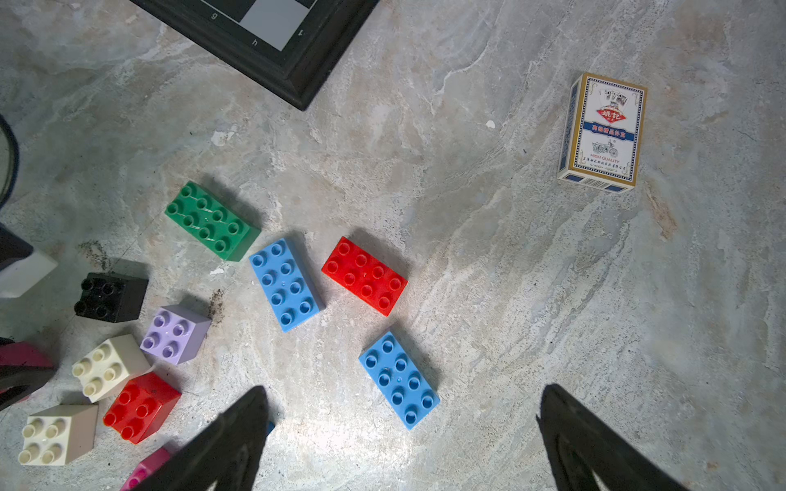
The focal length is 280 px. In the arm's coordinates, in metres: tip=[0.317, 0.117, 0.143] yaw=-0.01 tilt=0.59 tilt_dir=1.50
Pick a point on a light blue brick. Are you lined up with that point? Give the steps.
Light blue brick: at (386, 362)
Spot straight below the gripper: (395, 328)
Gap right in the picture ~ -0.008 m
Gap up in the picture ~ -0.020 m
Picture right, in the arm's axes = (cos(yaw), sin(yaw)) = (cos(-0.01), sin(-0.01)) = (1.000, -0.010)
Picture up, in the arm's axes = (-sin(yaw), cos(yaw)) = (0.010, 1.000)
Move = gap right * picture right + gap up * picture up = -0.008 * (1.000, -0.010) + (-0.020) * (0.010, 1.000) = (-0.008, -0.020) m
Target = tip + move = (0.317, 0.117) + (-0.008, -0.020) = (0.309, 0.097) m
Distance to move = sqrt((-0.008)**2 + (-0.020)**2) = 0.022 m
Lined up (within 0.02 m)? 0.022 >= 0.02, so no
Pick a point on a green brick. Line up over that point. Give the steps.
Green brick: at (195, 210)
Spot straight below the gripper: (395, 328)
Gap right in the picture ~ -0.162 m
Gap up in the picture ~ 0.088 m
Picture right, in the arm's axes = (cos(yaw), sin(yaw)) = (cos(-0.01), sin(-0.01)) = (1.000, -0.010)
Picture up, in the arm's axes = (-sin(yaw), cos(yaw)) = (0.010, 1.000)
Move = gap right * picture right + gap up * picture up = -0.162 * (1.000, -0.010) + 0.088 * (0.010, 1.000) = (-0.161, 0.090) m
Target = tip + move = (0.317, 0.117) + (-0.161, 0.090) = (0.156, 0.207) m
Distance to move = sqrt((-0.161)**2 + 0.090**2) = 0.184 m
Lined up before the move (within 0.02 m)? 0.184 >= 0.02, so no
